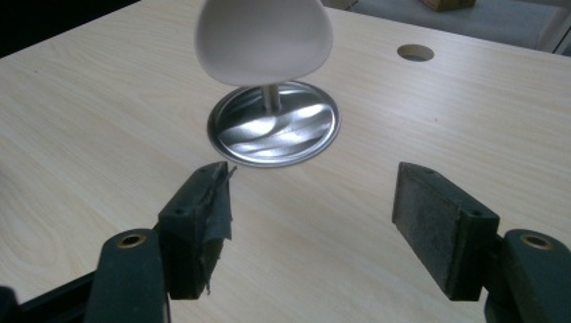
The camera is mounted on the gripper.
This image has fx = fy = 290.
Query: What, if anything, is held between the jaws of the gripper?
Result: Nothing; the jaws are empty.
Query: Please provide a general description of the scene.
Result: The two dark jaws of a gripper are open above a light wood-grain tabletop. Beyond them is a shiny, round metal piece lying on the table, with a short stem and a smooth, pale, rounded object above it. A hole in the tabletop and part of a grey surface are visible towards the upper right.
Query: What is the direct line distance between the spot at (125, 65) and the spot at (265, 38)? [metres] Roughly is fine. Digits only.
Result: 0.33
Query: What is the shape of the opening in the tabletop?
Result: Round.
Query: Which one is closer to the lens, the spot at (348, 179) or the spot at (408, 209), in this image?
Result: spot at (408, 209)
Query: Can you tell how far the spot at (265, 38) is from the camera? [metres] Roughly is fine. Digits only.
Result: 0.19
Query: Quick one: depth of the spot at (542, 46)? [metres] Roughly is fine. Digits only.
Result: 1.53
